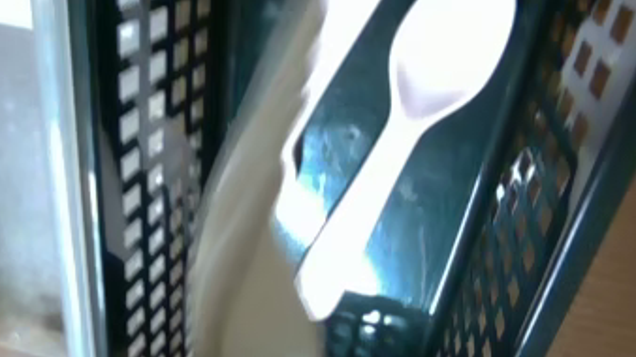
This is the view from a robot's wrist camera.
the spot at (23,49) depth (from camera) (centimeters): 24.2
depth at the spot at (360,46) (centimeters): 21.7
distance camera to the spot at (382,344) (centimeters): 27.1
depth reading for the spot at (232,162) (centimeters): 24.1
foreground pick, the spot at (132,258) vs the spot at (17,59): spot at (132,258)
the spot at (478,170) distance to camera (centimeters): 22.6
